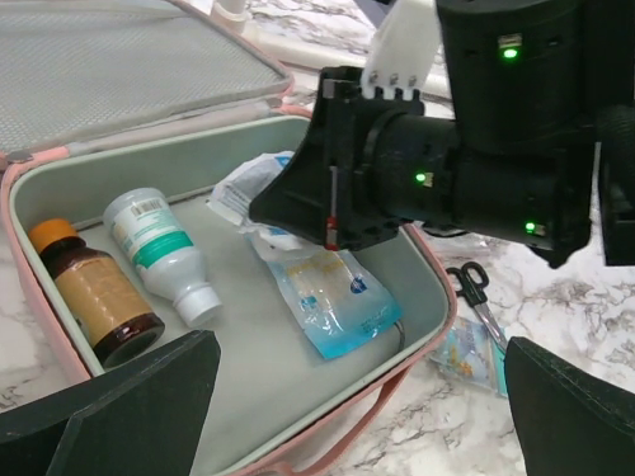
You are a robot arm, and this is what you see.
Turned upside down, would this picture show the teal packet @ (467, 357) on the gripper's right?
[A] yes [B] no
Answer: B
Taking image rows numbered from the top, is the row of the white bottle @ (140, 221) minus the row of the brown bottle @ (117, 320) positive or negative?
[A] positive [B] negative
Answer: B
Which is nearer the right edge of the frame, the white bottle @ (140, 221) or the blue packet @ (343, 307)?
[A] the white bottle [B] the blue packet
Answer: B
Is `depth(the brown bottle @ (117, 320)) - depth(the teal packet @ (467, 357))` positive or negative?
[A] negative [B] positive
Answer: A
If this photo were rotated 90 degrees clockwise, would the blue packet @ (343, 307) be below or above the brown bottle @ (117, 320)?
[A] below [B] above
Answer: A
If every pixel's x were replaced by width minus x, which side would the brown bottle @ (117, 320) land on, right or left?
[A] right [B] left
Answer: A
